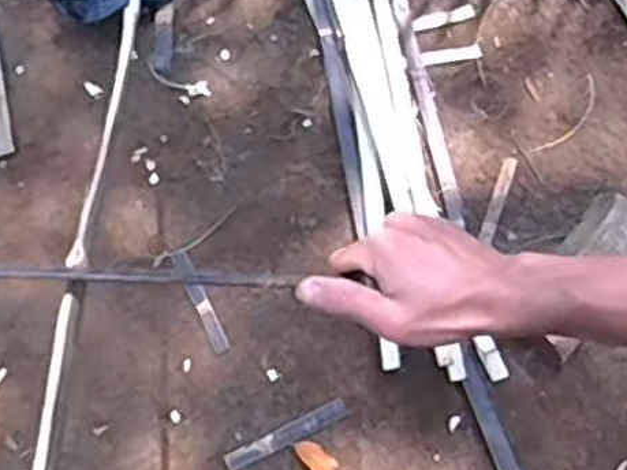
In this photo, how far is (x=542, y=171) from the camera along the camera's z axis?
1635 mm

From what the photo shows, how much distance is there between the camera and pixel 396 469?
1465mm

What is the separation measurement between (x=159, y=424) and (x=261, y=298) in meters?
0.273

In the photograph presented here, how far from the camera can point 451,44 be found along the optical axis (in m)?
1.732

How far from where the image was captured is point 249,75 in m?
1.734

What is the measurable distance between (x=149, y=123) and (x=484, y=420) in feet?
2.685

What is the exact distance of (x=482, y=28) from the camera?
5.680 feet

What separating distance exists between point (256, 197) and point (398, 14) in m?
0.455

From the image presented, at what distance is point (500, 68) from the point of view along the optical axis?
1.699 meters

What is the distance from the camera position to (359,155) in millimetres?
1610

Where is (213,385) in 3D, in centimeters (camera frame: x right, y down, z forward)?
(-16.8, 25.9, 154.2)

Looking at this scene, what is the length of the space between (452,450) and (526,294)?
100.0 centimetres

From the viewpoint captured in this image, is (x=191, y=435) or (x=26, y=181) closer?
(x=191, y=435)

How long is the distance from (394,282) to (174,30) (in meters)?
1.320

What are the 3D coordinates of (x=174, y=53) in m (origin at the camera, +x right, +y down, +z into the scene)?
(-0.260, -0.342, 1.741)

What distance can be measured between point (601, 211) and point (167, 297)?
766mm

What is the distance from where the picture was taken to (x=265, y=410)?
152.2 cm

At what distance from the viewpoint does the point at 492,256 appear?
55.8cm

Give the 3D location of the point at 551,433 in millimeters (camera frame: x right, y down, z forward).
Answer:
(400, 335, 1462)
